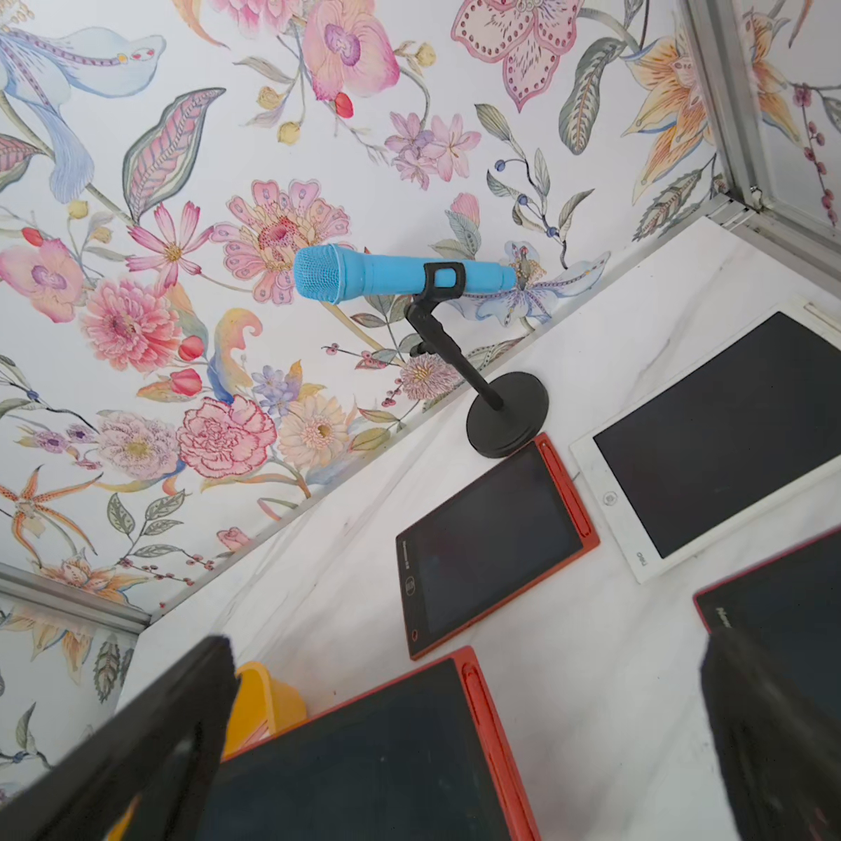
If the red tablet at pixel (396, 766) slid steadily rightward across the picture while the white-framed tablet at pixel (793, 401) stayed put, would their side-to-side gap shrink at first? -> yes
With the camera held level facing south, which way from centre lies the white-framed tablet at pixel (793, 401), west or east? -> west
